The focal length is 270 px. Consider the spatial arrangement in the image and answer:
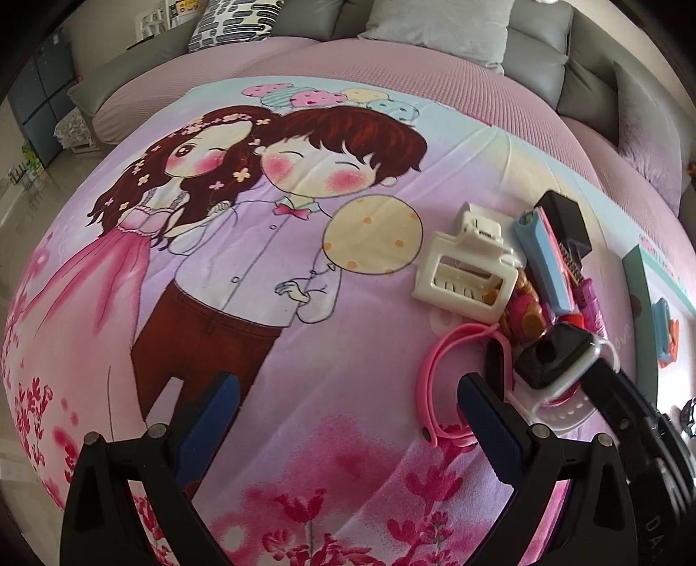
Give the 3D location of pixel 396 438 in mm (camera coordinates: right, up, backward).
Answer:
(23, -66, -114)

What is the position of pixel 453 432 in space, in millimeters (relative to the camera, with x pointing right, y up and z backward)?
(52, -65, -113)

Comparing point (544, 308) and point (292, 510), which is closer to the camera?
point (292, 510)

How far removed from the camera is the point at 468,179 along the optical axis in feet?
0.62

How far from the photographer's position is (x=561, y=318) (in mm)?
129

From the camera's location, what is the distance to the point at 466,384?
0.10 metres

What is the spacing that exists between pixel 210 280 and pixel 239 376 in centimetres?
6.1

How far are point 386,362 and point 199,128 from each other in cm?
28.6

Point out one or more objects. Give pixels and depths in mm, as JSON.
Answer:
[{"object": "cartoon-print bedspread", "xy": [305, 348], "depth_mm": 131}]

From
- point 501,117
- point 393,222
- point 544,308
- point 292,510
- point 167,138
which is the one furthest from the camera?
point 501,117

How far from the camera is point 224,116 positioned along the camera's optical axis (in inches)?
8.50

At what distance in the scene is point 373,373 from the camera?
0.13 metres

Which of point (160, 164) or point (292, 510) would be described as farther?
point (160, 164)

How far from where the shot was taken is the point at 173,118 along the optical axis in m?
0.23

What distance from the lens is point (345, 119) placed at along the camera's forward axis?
0.701ft

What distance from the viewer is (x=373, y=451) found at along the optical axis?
111 millimetres

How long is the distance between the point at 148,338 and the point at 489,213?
0.22 metres

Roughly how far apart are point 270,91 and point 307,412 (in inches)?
13.62
